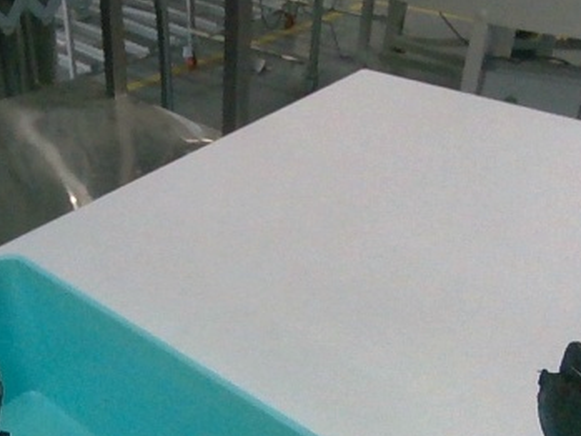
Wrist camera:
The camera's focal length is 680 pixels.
<question>From the camera's point of view, is the point at (97, 273) or the turquoise blue box at (173, 368) farther away? Answer in a sentence.</question>
<answer>I'd go with the point at (97, 273).</answer>
<question>how far between the turquoise blue box at (173, 368) and the point at (97, 273)
Tell me briefly.</question>
<answer>Roughly 0.245 meters.</answer>
<question>What's the z-distance of the point at (228, 52) from the camera? Answer in a sentence.</question>
<answer>The point at (228, 52) sits about 1.258 meters away.</answer>
<question>Which would the camera see as farther away: the point at (129, 193) or the point at (115, 115)? Answer in a sentence.</question>
<answer>The point at (115, 115) is farther.</answer>
<question>If I drew a straight line from the point at (280, 317) to the point at (129, 193), how long would it be? Tell me briefly.</question>
<answer>Approximately 0.231 meters.</answer>
<question>Compared to the point at (342, 391), how much farther from the lens is the point at (575, 300)? Tell me briefly.</question>
<answer>Around 0.109 meters deeper.</answer>
<question>Does the point at (280, 317) lie beyond 0.3 meters of the camera? Answer yes or no.</question>
<answer>Yes</answer>
